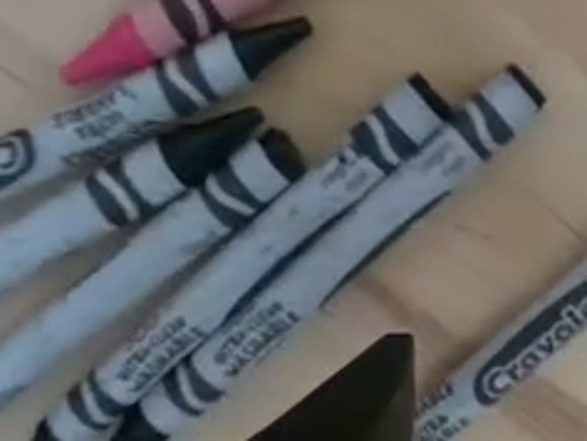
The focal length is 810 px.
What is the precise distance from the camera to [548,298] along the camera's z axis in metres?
0.126

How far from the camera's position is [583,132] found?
0.402 ft

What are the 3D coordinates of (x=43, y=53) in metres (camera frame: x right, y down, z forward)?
(-0.036, -0.025, 0.129)

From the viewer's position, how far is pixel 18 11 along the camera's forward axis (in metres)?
0.127

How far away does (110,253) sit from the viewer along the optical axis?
134 mm

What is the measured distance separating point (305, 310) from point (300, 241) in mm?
11

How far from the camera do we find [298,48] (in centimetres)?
12.3

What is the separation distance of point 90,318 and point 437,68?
66mm

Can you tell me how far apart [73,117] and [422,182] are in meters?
0.051

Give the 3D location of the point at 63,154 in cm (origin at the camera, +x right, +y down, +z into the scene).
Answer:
(-3.2, -0.9, 12.5)

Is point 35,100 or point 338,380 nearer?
point 338,380

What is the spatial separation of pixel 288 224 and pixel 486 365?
0.040 metres

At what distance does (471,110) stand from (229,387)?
0.189ft

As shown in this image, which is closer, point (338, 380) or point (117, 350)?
point (338, 380)

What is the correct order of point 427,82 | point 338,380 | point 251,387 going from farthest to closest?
point 251,387, point 427,82, point 338,380

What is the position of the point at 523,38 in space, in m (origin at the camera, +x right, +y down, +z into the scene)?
(0.036, -0.028, 0.120)

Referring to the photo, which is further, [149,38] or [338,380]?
[149,38]

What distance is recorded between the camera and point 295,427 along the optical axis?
7.6cm

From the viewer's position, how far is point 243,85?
0.119 m

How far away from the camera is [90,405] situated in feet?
0.437

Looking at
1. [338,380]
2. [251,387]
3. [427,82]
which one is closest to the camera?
[338,380]

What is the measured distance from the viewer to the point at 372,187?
122 millimetres

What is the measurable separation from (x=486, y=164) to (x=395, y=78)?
0.020 metres
